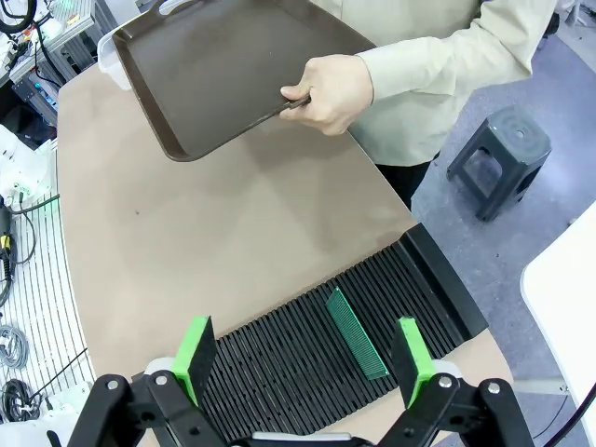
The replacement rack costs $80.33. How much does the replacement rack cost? $80.33
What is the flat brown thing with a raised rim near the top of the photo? It is a brown tray.
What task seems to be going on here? Setting up or clearing a work table
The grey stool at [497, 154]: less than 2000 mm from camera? Yep
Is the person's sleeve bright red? No, the sleeve is a pale cream or light green colour.
